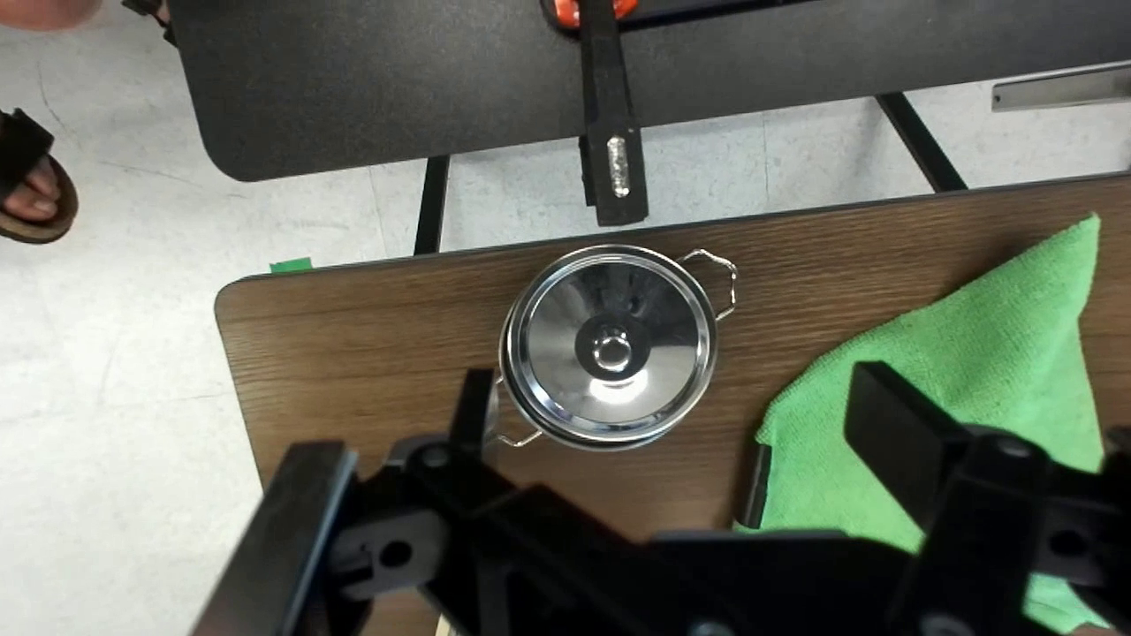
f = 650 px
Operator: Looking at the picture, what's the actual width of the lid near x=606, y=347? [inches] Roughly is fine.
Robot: approximately 4 in
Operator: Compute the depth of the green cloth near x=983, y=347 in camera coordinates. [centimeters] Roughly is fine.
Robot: approximately 28 cm
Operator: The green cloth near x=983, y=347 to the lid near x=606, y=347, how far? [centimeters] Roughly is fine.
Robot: approximately 17 cm
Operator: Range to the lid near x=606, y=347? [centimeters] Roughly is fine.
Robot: approximately 28 cm
